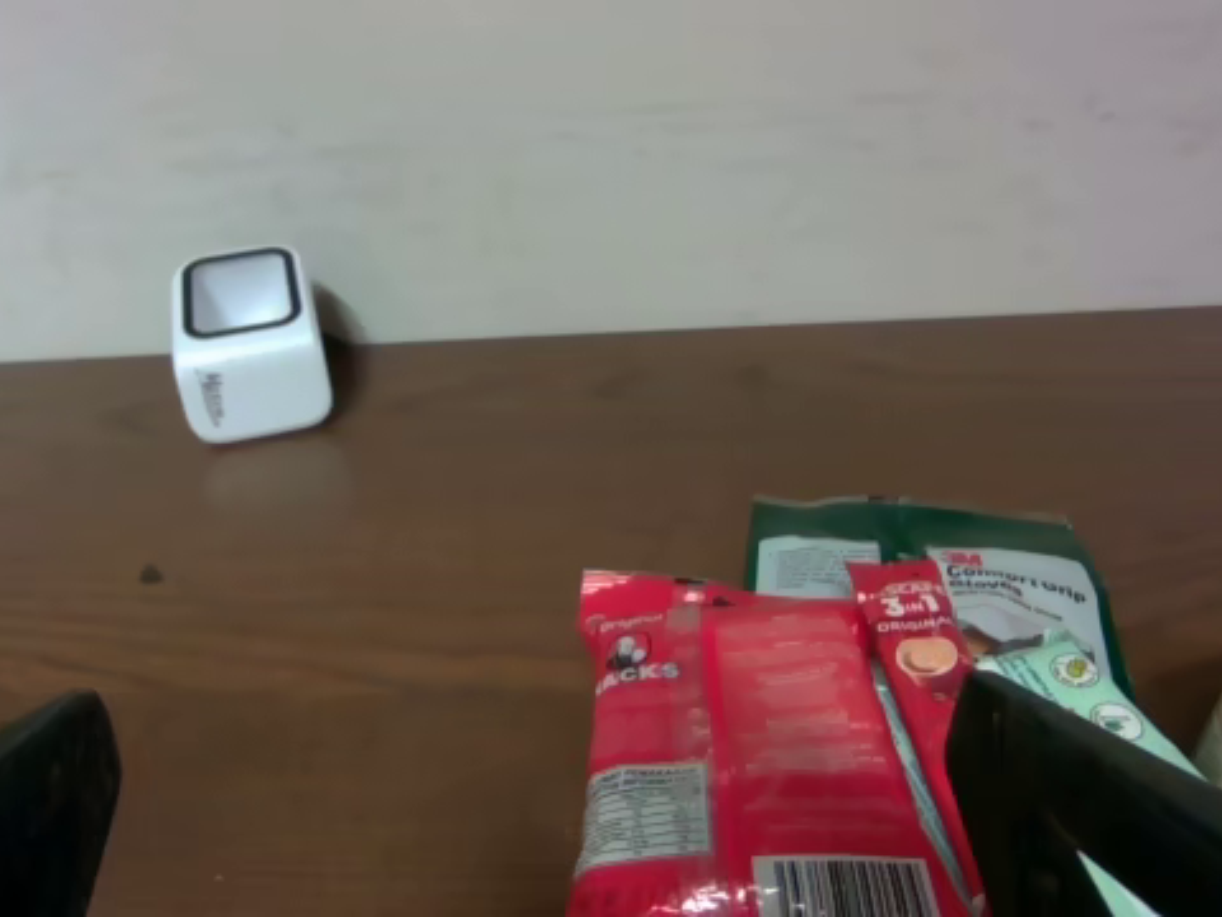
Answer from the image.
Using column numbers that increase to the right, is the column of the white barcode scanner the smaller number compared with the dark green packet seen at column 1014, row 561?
yes
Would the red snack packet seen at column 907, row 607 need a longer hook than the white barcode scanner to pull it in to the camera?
no
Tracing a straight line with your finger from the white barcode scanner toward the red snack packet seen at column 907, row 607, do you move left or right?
right
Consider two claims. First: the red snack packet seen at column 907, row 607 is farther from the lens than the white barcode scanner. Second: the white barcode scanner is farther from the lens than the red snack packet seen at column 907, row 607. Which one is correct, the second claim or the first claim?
the second claim
